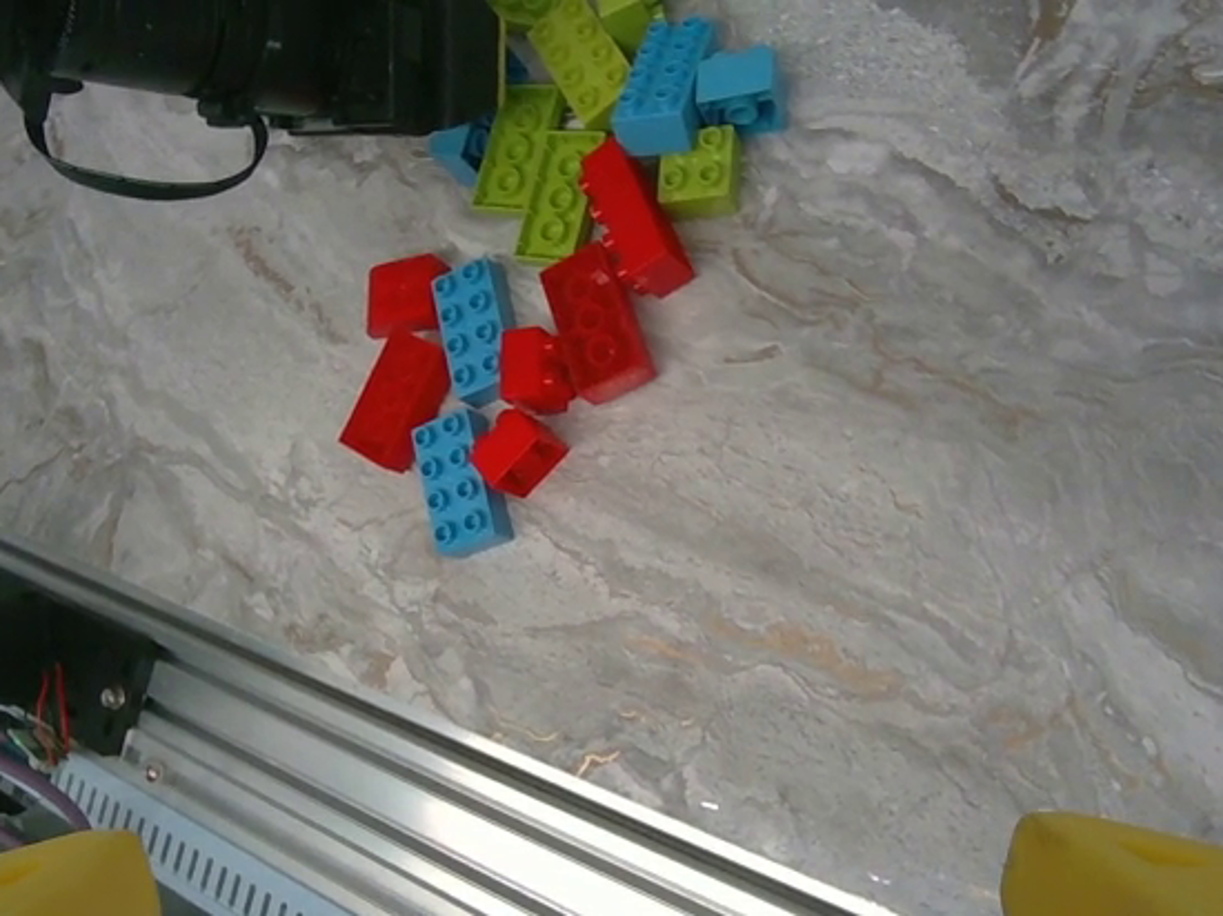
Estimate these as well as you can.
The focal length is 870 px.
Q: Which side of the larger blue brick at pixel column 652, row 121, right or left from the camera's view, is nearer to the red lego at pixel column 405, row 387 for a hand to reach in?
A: left
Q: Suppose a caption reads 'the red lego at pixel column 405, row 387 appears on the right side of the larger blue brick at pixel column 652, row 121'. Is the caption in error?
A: yes
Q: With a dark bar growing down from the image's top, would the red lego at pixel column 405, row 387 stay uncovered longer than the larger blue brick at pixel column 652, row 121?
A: yes
